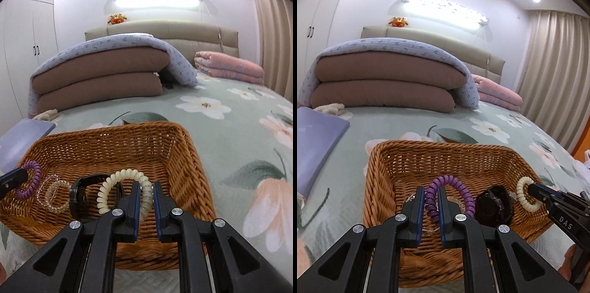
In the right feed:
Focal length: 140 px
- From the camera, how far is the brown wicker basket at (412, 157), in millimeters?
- About 213 mm.
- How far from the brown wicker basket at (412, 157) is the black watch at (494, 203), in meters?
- Best guess: 0.14 m.
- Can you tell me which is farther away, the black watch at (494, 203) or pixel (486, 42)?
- That would be pixel (486, 42).
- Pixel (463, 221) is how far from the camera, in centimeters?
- That's 7 cm.
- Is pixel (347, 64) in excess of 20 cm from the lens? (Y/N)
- Y
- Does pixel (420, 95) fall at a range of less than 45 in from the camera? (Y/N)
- Y
